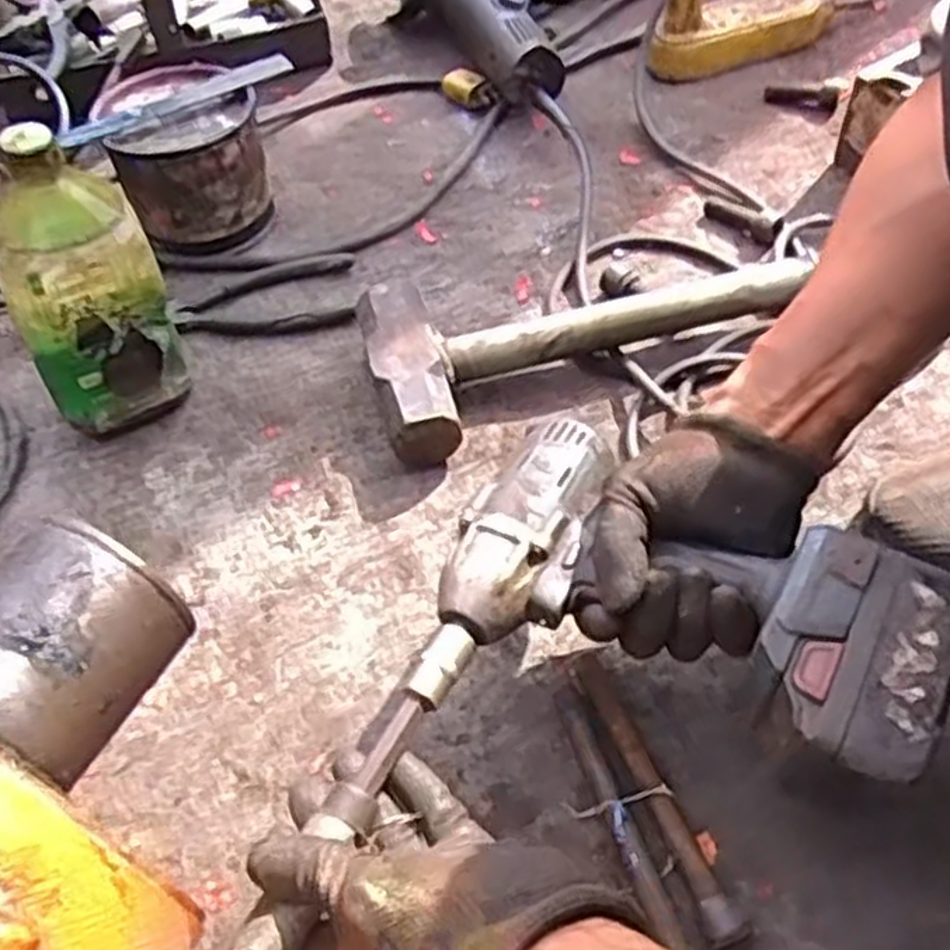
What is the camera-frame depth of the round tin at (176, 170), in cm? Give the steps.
Edges: (186, 64), (186, 254)
Actual size parallel to the image plane ≈ 15.6 cm
Size in pixels = 254 - 64 = 190 px
Focal length ≈ 960 px
Distance = focal length × actual size / size in pixels = 960 × 15.6 / 190 = 78.8 cm
